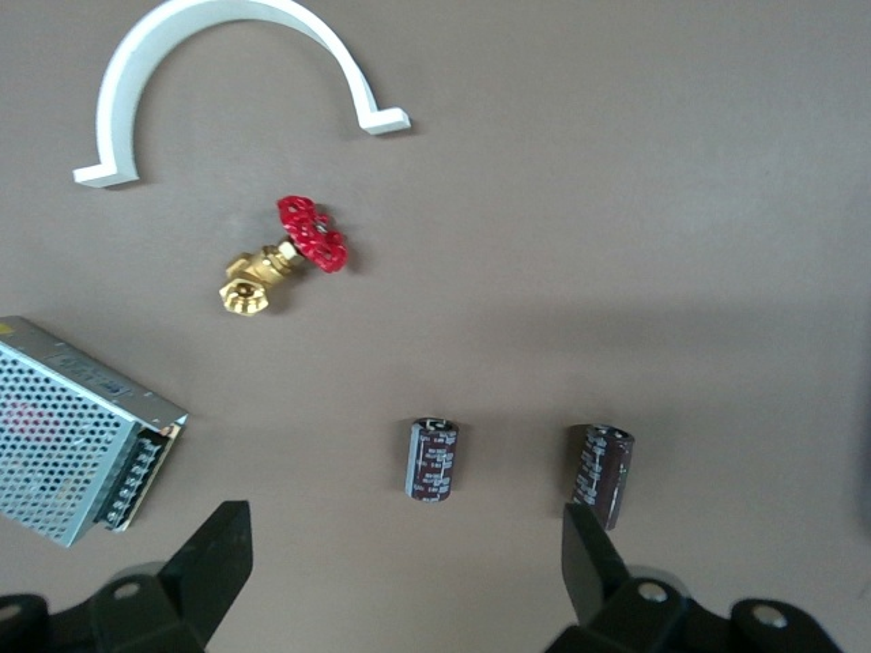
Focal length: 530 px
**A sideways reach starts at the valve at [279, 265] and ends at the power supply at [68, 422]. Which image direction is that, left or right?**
left

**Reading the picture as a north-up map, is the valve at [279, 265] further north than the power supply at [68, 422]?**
yes

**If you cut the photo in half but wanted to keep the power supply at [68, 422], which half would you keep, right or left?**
left

